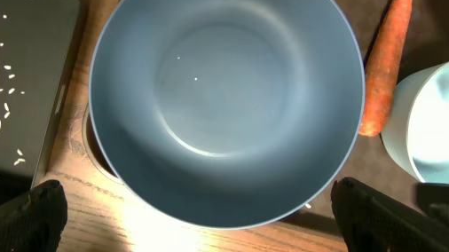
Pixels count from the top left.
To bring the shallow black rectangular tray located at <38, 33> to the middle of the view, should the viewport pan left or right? Left.
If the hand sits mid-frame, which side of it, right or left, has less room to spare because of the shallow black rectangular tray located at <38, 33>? Left.
